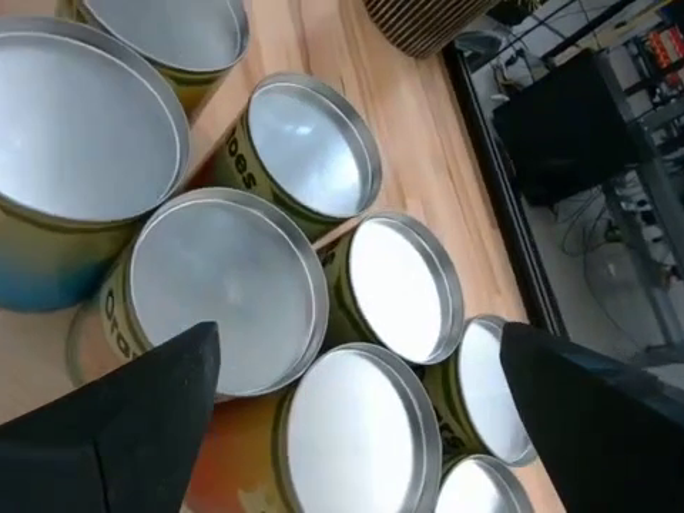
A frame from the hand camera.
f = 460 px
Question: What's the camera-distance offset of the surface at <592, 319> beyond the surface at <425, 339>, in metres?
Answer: 2.29 metres

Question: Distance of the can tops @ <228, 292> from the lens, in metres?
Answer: 0.15 metres

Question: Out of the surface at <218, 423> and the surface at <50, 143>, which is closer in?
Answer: The surface at <50, 143>

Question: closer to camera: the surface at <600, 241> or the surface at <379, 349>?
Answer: The surface at <379, 349>

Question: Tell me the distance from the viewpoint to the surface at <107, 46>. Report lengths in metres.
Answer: 0.15 metres

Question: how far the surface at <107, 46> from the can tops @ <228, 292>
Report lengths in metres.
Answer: 0.09 metres

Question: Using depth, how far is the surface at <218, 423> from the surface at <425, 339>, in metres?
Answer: 0.09 metres

